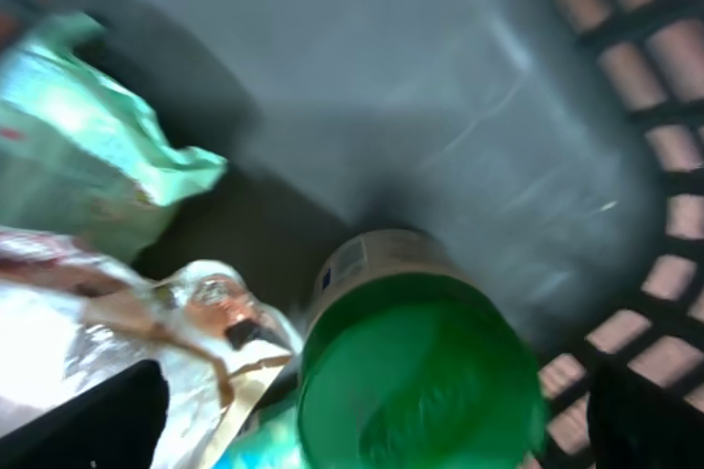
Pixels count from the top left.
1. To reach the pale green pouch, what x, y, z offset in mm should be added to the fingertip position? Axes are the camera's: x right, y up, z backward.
(-98, 69, -44)
